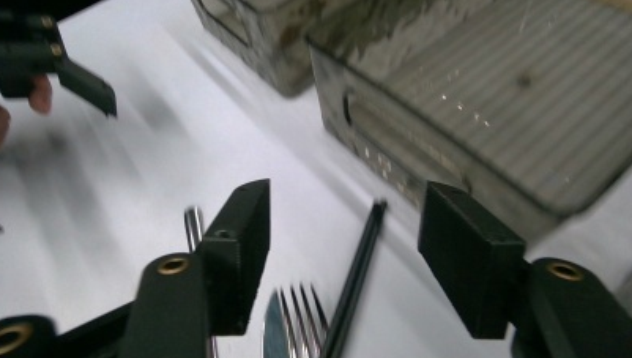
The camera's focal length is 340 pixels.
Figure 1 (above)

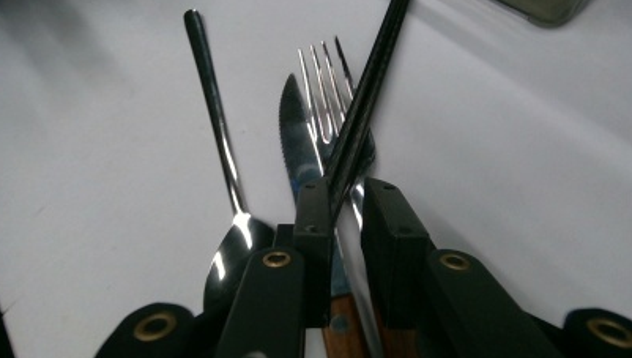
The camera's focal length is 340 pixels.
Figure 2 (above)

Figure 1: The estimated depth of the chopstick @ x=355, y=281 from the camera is 18.8 cm.
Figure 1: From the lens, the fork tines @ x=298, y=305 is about 19.0 cm away.
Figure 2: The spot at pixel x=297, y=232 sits 7.4 cm from the camera.
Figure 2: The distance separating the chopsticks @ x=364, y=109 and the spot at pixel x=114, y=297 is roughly 13.2 cm.
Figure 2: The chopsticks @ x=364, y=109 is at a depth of 15.0 cm.
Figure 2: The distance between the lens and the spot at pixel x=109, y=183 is 16.4 cm.
